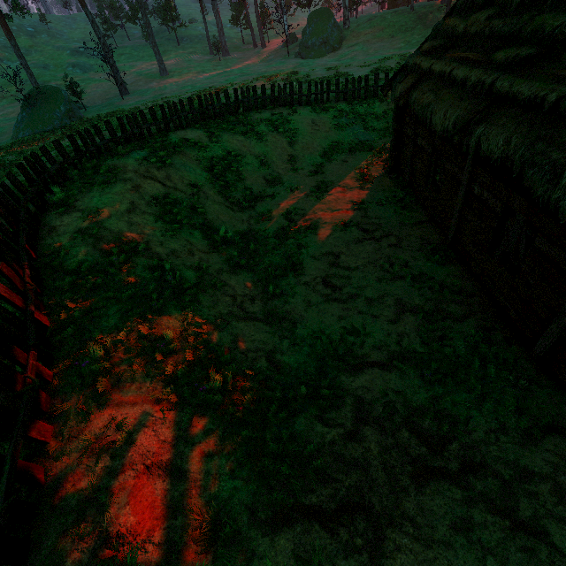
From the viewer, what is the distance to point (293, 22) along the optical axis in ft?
238

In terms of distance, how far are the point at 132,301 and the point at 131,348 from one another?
4.72 ft

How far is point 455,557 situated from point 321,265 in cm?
673

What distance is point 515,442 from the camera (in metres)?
4.71

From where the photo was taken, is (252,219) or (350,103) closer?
(252,219)

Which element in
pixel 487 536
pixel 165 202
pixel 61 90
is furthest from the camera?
pixel 61 90

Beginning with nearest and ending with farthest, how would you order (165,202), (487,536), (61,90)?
1. (487,536)
2. (165,202)
3. (61,90)

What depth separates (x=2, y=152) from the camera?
23.4 m

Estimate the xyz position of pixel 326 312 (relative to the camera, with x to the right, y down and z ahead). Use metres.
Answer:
(1.16, 0.78, 7.47)

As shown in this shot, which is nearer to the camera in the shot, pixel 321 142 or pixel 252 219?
pixel 252 219

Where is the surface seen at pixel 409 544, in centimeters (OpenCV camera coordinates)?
(169, 349, 378)

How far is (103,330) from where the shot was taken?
5.89m

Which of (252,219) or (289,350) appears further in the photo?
(252,219)

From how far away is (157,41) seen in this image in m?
62.2

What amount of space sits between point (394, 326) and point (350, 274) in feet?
7.12

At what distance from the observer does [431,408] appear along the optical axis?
5.32m

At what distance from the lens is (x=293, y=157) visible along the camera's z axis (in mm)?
15445

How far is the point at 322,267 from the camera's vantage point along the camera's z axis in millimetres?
8844

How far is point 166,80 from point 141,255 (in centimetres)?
4912

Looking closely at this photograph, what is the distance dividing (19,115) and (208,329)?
37895mm

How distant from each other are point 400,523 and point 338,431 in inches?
57.8

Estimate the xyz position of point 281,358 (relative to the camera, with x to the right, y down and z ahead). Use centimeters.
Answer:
(-3, 171, 640)

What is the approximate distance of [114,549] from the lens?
3281 millimetres
